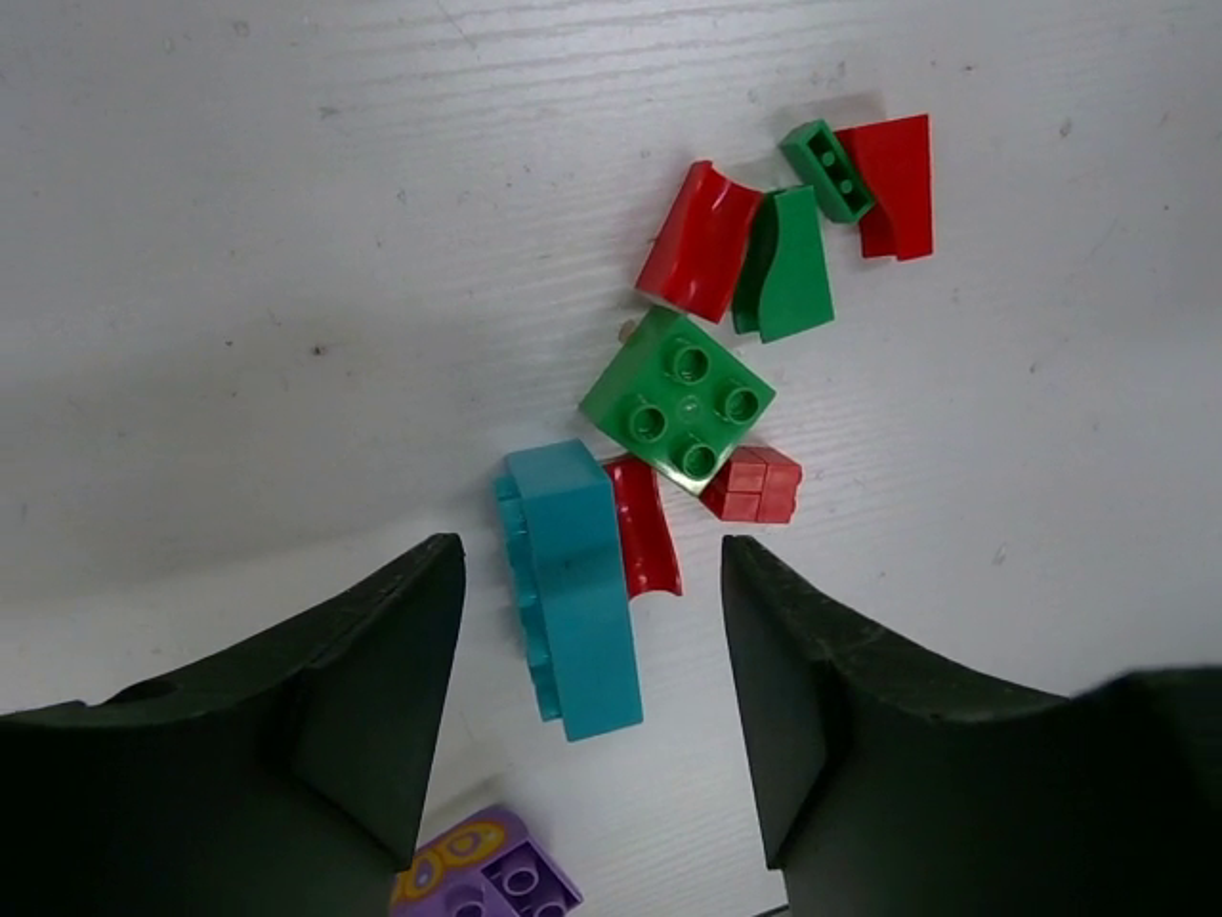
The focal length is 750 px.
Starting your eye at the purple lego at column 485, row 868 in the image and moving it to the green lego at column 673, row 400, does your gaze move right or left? right
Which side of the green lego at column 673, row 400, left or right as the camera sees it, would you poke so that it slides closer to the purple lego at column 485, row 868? right
